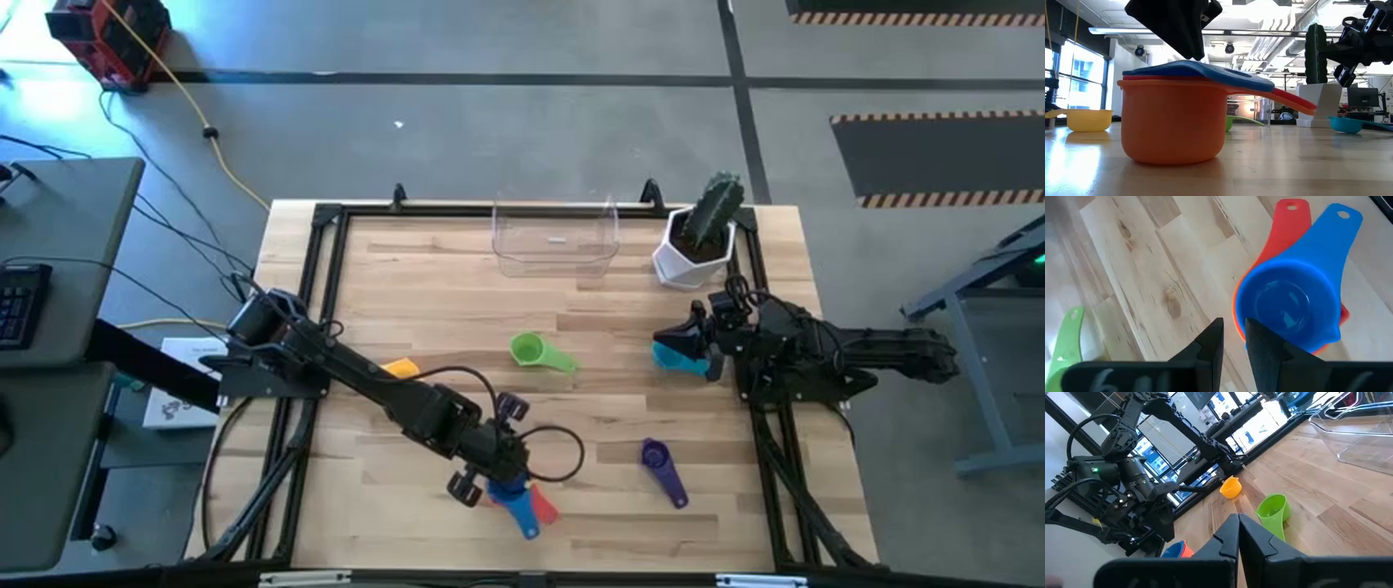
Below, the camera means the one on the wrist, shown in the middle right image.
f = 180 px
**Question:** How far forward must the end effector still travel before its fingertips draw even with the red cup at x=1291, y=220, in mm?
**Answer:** 66 millimetres

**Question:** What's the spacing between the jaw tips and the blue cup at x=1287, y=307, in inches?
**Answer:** 2.4 inches

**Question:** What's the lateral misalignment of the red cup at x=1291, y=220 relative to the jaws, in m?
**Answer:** Right 0.050 metres

